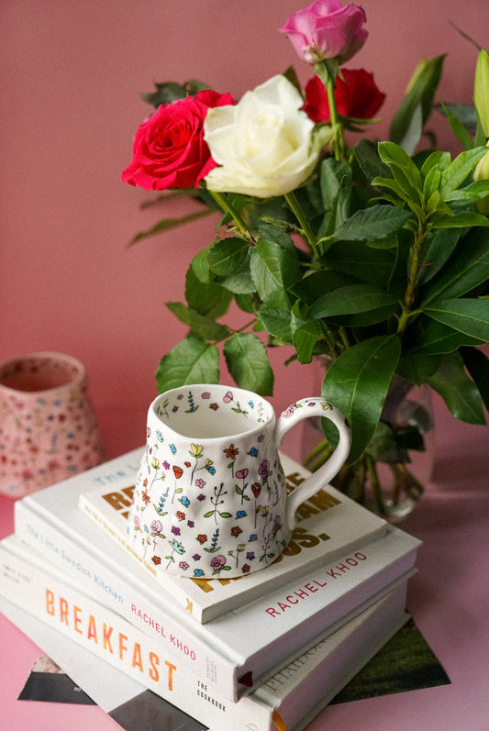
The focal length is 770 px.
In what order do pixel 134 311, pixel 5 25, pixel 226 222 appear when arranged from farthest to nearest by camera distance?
pixel 134 311, pixel 5 25, pixel 226 222

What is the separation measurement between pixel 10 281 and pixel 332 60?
541 millimetres

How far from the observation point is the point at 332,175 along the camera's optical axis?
26.6 inches

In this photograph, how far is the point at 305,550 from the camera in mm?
618

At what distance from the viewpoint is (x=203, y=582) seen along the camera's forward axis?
0.57 m

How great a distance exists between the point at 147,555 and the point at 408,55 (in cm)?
66

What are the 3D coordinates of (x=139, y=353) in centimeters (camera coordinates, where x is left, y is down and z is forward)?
(14, -2, 105)

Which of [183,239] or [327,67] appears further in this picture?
[183,239]

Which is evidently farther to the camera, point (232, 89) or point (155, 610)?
point (232, 89)

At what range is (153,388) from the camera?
1053 millimetres

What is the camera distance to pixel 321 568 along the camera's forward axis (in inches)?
24.4

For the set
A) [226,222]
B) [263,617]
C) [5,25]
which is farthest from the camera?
[5,25]

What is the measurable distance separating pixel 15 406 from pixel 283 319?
0.34 m

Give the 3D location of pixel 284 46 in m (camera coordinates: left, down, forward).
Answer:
(-0.05, -0.38, 0.91)

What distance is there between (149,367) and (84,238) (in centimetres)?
19

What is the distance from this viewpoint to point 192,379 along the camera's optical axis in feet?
2.35

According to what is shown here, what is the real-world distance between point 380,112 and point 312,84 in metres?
0.23

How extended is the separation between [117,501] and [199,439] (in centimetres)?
16

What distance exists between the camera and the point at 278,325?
2.06ft

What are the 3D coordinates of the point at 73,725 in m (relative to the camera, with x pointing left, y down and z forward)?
(0.13, 0.28, 0.59)

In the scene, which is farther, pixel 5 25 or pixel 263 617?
pixel 5 25

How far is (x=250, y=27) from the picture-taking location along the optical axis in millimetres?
903

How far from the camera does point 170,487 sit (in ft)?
1.84
